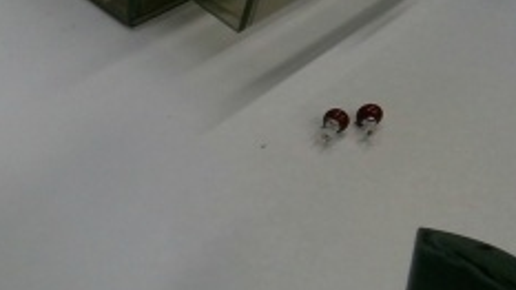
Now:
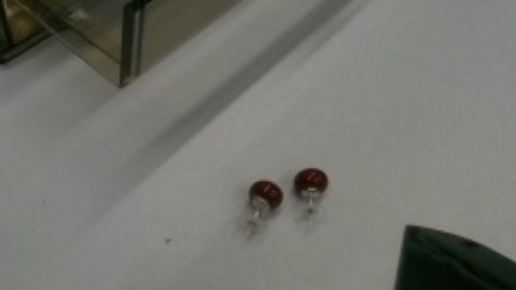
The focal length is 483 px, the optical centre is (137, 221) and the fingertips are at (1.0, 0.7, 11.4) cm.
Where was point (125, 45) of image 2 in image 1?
out of view
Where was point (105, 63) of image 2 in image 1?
[229, 17]
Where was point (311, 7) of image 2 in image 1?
[366, 6]
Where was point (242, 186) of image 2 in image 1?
[317, 116]
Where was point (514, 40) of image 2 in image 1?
out of view
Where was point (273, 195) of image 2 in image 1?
[342, 120]
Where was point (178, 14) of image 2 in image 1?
out of view
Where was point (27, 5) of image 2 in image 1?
out of view
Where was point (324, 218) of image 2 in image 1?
[378, 142]
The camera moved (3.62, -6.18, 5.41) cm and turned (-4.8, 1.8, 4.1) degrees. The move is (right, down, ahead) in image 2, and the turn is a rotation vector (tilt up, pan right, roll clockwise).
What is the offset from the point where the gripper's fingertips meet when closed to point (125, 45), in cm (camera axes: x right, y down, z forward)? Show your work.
In image 1: out of view, so can't triangulate
Estimated depth ~ 13.6 cm
Right of the camera = (x - centre x) * depth / focal length = (125 - 137) * 13.6 / 483 = -0.3 cm
Down from the camera = (y - centre y) * depth / focal length = (45 - 221) * 13.6 / 483 = -5.0 cm
From the fingertips = (right, down, depth) - fingertips = (-0.3, -5.0, 13.6) - (1.0, 0.7, 11.4) = (-1.3, -5.7, 2.2) cm
Would closing now pinch that exact spot? no
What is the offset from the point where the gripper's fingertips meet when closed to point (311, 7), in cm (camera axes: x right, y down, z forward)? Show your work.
In image 1: (366, 6)
Lens distortion: small
Corrected for the turn = (366, 6) rotated by (4.8, -1.8, -4.1) degrees = (339, -57)
Parallax in y = -57 - 7 = -64 px
Pixels from centre = -57 - 221 = -278 px
Depth = (focal length * move down - pixels from centre * move ahead) / parallax = (483 * (-6.18) - (-278) * 5.41) / (-64) = (-2984.94 - (-1503.98)) / (-64) = -1480.96 / (-64) = 23.1 cm
Right of the camera ~ 8.4 cm
Down from the camera ~ -10.4 cm
From the fingertips = (right, down, depth) - fingertips = (8.4, -10.4, 23.1) - (1.0, 0.7, 11.4) = (7.4, -11.1, 11.7) cm
Would closing now pinch that exact spot? no
